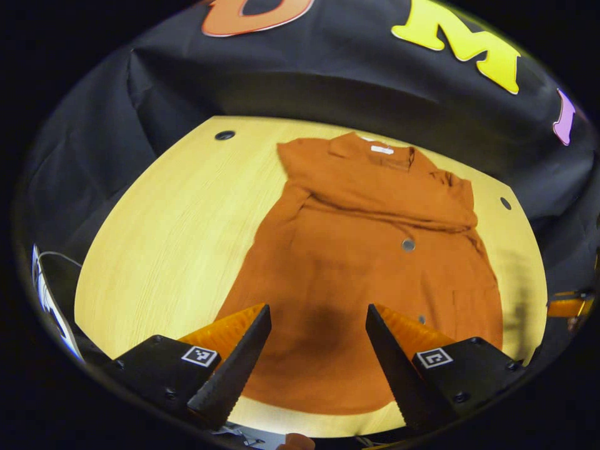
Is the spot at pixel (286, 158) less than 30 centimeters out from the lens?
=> No.
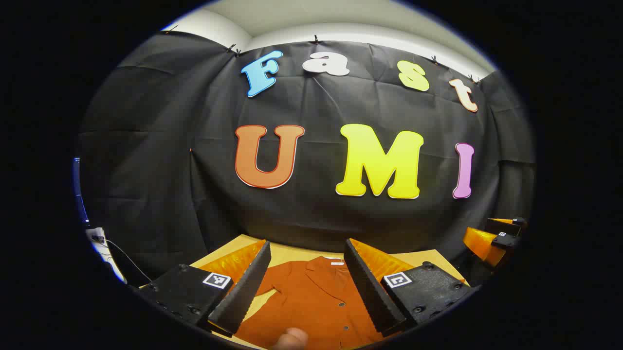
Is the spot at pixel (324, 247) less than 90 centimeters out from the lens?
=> Yes.
